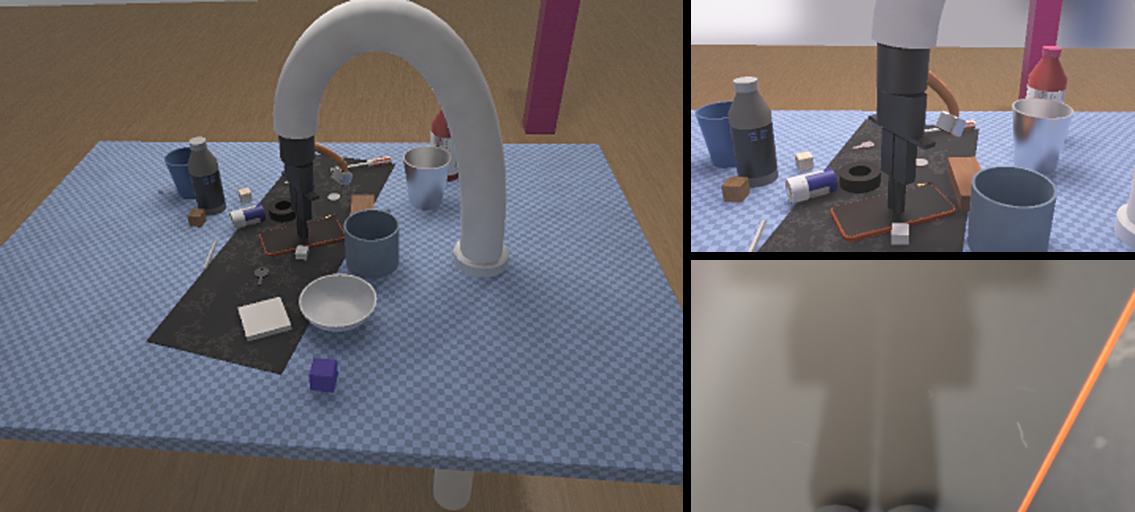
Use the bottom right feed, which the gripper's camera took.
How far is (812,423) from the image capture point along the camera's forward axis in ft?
0.336

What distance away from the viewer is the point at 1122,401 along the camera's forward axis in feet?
0.368

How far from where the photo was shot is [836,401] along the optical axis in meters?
0.100

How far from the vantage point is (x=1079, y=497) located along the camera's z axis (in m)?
0.124

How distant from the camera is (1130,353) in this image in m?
0.107
